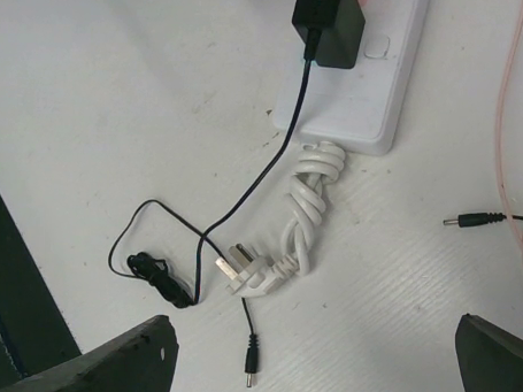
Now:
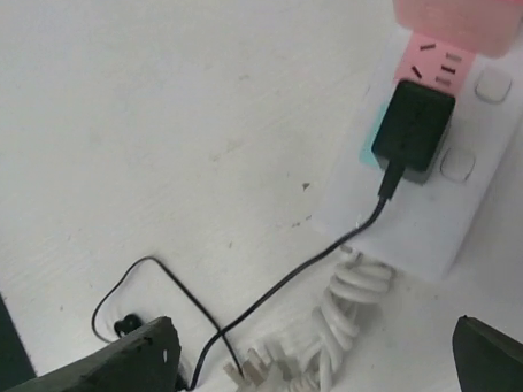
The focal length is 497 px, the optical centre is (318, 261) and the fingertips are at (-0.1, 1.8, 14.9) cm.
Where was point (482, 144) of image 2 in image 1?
[392, 27]
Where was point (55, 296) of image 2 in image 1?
[80, 254]
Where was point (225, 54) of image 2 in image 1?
[195, 33]
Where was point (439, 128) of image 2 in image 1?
out of view
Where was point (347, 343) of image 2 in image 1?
[317, 217]
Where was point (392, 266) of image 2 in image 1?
[341, 141]
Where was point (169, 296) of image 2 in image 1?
[169, 227]
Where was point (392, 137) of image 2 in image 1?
[306, 9]
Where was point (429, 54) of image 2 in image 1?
out of view
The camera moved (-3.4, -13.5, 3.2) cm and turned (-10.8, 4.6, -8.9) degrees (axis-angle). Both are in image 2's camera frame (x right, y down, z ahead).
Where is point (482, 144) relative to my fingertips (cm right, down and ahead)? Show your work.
Same point in image 1: (392, 27)
Lens distortion: small
Without the rotation = (392, 27) rotated by (10.8, -4.6, 8.9) degrees = (404, -82)
Parallax in y = -82 - 144 = -226 px
Pixels from centre = -82 - 261 = -343 px
Depth = (focal length * move down - pixels from centre * move ahead) / parallax = (497 * (-13.5) - (-343) * 3.2) / (-226) = (-6709.5 - (-1097.6)) / (-226) = -5611.9 / (-226) = 24.8 cm
Right of the camera = (x - centre x) * depth / focal length = (482 - 318) * 24.8 / 497 = 8.2 cm
Down from the camera = (y - centre y) * depth / focal length = (144 - 261) * 24.8 / 497 = -5.8 cm
From the fingertips = (right, down, depth) - fingertips = (8.2, -5.8, 24.8) - (-0.1, 1.8, 14.9) = (8.3, -7.6, 9.9) cm
If I closed now, would that point be between the fingertips? no
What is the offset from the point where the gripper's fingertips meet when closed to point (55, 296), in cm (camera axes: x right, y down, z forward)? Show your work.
Same point in image 1: (80, 254)
Lens distortion: small
Without the rotation = (80, 254) rotated by (10.8, -4.6, 8.9) degrees = (33, 114)
Parallax in y = 114 - 296 = -182 px
Pixels from centre = 114 - 261 = -147 px
Depth = (focal length * move down - pixels from centre * move ahead) / parallax = (497 * (-13.5) - (-147) * 3.2) / (-182) = (-6709.5 - (-470.4)) / (-182) = -6239.1 / (-182) = 34.3 cm
Right of the camera = (x - centre x) * depth / focal length = (55 - 318) * 34.3 / 497 = -18.2 cm
Down from the camera = (y - centre y) * depth / focal length = (296 - 261) * 34.3 / 497 = 2.4 cm
From the fingertips = (right, down, depth) - fingertips = (-18.2, 2.4, 34.3) - (-0.1, 1.8, 14.9) = (-18.1, 0.6, 19.4) cm
If I closed now, would that point be between the fingertips? no
